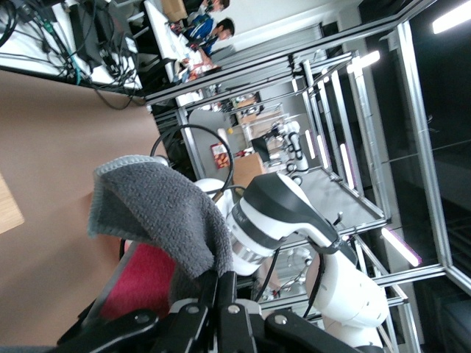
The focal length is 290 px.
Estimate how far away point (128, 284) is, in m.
0.167
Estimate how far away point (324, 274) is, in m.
0.443
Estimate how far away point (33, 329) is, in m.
0.532
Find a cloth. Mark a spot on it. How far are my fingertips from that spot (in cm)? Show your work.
Where the fingertips would meet: pixel (220, 287), depth: about 16.4 cm
Cloth: pixel (144, 202), depth: about 15.1 cm
Forward = object depth - fingertip depth = 15.1 - 16.4 = -1.3 cm
Right of the fingertips: about -3.9 cm
Down from the fingertips: about -5.0 cm
Straight-line distance = sqrt(forward^2 + right^2 + down^2) = sqrt((-1.3)^2 + (-3.9)^2 + (-5.0)^2) = 6.5 cm
